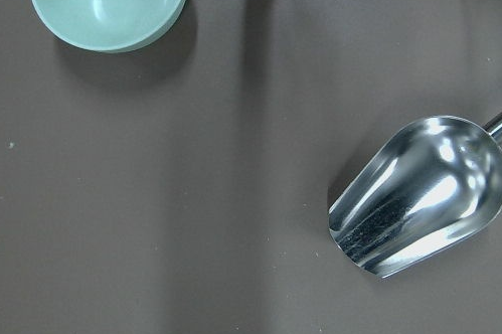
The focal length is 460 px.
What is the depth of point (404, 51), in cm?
41.2
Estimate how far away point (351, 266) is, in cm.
39.7
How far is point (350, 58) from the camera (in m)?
0.415
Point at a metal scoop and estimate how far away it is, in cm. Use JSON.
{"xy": [434, 187], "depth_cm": 37.8}
